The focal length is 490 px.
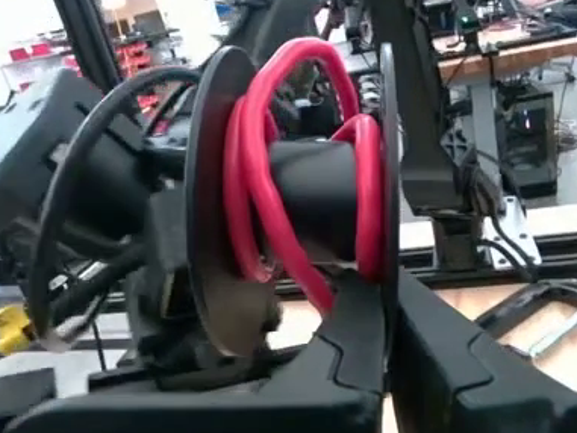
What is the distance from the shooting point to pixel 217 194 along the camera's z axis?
0.11 m

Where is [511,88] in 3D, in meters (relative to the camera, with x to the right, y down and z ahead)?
(1.076, -0.619, 2.281)

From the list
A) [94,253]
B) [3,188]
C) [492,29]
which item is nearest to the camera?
[3,188]

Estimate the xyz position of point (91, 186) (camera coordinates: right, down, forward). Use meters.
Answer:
(-0.085, -0.013, 0.220)

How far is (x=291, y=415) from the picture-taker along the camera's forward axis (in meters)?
0.04

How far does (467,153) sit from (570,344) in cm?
20.5

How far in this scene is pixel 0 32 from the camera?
476.9 centimetres

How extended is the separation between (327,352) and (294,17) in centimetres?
29.2

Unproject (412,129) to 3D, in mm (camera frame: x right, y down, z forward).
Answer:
(122, -85, 471)

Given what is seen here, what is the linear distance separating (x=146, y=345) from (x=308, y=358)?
0.525 feet

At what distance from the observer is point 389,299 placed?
0.09 meters

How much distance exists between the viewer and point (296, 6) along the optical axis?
1.047 feet

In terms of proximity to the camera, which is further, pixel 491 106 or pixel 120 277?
pixel 491 106

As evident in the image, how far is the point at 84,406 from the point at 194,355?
177 millimetres

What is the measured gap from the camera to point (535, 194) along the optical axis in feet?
7.91

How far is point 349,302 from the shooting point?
0.09 meters

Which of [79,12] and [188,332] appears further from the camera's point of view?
[79,12]

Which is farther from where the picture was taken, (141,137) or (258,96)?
(141,137)

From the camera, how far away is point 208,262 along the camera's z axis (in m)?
0.10

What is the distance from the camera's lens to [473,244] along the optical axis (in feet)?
1.75

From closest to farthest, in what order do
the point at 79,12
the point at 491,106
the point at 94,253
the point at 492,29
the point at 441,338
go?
the point at 441,338
the point at 94,253
the point at 79,12
the point at 491,106
the point at 492,29

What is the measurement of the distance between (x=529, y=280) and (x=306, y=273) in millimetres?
486

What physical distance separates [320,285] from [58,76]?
18.4 centimetres
